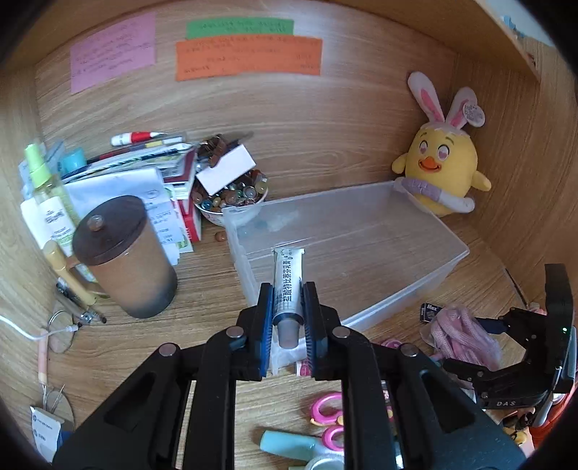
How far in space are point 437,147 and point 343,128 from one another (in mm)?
174

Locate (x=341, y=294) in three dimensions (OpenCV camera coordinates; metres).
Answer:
(0.063, 0.072, 0.251)

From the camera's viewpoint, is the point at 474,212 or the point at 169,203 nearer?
the point at 169,203

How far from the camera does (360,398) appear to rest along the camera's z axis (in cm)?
4.4

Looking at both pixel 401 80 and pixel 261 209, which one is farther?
pixel 401 80

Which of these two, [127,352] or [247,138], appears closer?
[127,352]

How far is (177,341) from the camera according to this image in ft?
0.635

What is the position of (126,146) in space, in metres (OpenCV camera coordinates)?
(-0.212, -0.113, 0.217)

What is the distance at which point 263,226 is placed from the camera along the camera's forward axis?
0.269 metres

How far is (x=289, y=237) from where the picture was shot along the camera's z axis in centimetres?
30.0

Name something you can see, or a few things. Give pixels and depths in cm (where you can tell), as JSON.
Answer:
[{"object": "brown lidded cup", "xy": [126, 260], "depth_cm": 15.3}, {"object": "clear plastic box", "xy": [408, 250]}, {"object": "white ointment tube", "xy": [288, 277], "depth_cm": 11.6}, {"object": "yellow chick plush", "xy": [444, 170], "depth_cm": 30.0}]

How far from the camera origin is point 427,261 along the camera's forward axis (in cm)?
28.2

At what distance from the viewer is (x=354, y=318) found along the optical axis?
0.151m

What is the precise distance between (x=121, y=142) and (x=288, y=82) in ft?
0.851

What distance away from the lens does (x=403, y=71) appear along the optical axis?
0.285m

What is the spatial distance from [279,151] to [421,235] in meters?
0.257

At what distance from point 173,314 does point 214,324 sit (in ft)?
0.169

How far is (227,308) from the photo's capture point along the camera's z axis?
230 mm
